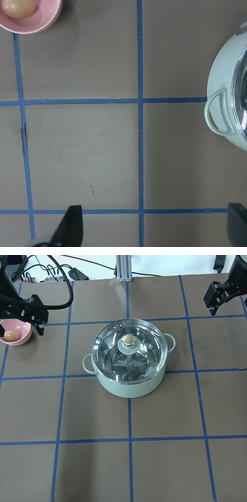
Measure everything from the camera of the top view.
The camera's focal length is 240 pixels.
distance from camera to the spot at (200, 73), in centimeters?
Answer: About 46 cm from the camera.
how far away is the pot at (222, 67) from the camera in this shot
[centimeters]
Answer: That's 37 cm.
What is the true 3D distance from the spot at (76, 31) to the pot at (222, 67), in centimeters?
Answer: I'd say 28 cm.
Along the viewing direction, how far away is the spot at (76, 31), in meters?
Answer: Roughly 0.47 m from the viewpoint.
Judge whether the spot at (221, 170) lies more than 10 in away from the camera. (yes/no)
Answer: Yes.
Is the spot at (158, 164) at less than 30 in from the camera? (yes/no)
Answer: Yes.
